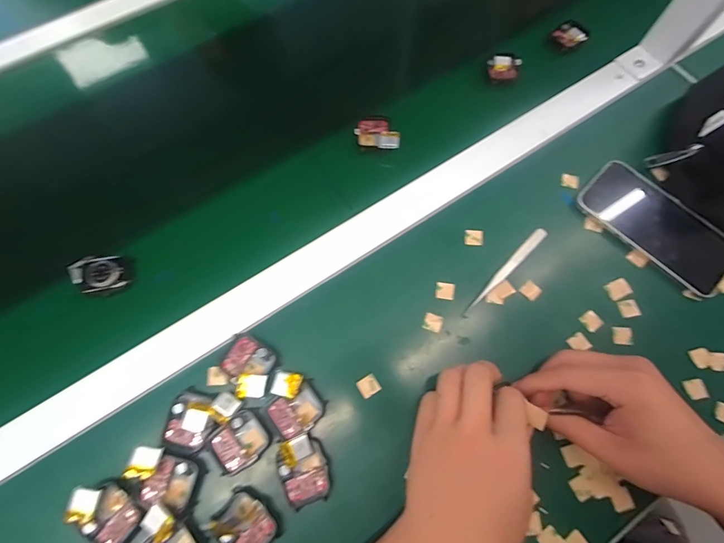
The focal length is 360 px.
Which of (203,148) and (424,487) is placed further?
(203,148)

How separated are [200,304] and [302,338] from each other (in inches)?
21.89

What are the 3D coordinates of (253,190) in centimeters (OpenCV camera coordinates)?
(-32.1, -23.8, 107.7)

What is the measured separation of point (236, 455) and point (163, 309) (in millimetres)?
750

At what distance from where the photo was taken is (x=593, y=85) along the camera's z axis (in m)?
0.436

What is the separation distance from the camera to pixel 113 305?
0.808 m

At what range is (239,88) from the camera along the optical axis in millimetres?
990

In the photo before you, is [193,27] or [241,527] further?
[193,27]

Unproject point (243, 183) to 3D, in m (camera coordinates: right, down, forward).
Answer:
(-0.348, -0.258, 1.069)

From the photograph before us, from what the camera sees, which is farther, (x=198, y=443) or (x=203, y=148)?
(x=203, y=148)

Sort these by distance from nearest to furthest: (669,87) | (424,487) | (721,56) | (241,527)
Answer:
1. (424,487)
2. (241,527)
3. (669,87)
4. (721,56)

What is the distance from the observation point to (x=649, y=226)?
35.5 centimetres

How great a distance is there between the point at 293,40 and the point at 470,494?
1057 mm

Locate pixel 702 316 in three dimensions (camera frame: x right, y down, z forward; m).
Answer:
(0.317, 0.042, 0.339)

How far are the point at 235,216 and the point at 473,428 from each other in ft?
3.188

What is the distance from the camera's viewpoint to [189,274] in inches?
38.70

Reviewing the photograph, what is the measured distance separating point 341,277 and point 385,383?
17.9cm

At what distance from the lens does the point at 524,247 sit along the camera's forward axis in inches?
13.87

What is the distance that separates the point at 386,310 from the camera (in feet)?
1.894

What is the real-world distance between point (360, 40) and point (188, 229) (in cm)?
67.5

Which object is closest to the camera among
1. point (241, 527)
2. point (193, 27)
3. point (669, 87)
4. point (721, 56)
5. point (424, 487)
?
point (424, 487)

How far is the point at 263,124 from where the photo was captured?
1041 mm

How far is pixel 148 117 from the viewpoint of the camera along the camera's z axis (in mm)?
915
